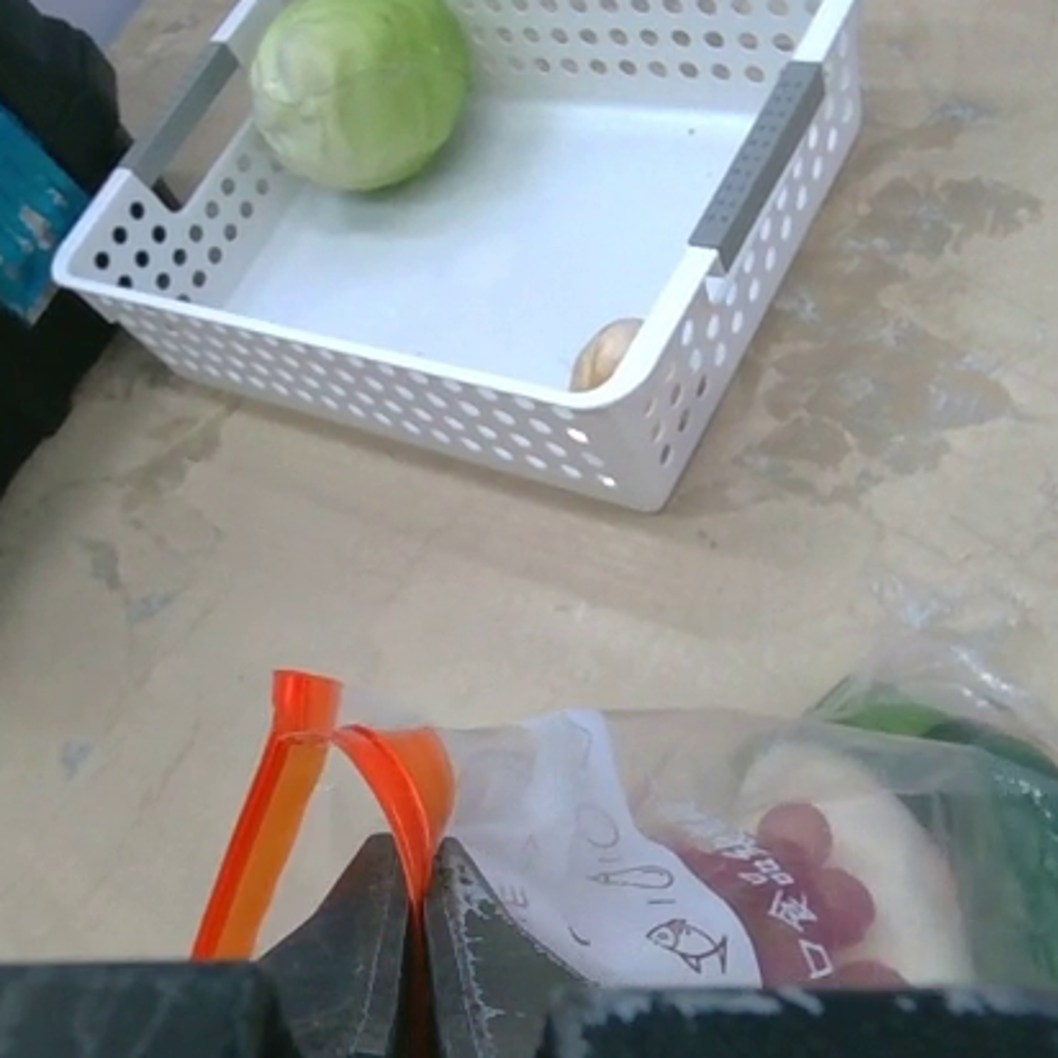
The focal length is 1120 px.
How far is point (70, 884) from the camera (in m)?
0.438
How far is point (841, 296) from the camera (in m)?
0.415
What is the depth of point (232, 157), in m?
0.537
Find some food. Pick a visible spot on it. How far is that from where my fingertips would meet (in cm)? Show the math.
Where the fingertips would meet: at (415, 856), depth ≈ 14.6 cm
Food: at (363, 60), depth ≈ 46.1 cm
Ahead = object depth − fingertip depth = 46.1 − 14.6 = 31.5 cm
Right of the fingertips ≈ -2.7 cm
Down from the fingertips ≈ -25.2 cm
Total distance = √(ahead² + right² + down²) = √(31.5² + (-2.7)² + (-25.2)²) = 40.4 cm
